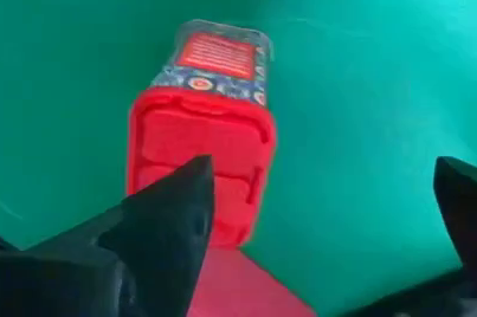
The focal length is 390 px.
[INFO] lateral gap from the fingertips to the red lid @ x=188, y=123: left 4.5 cm
[INFO] the red lid @ x=188, y=123 ahead of fingertips along the approach axis: 2.0 cm
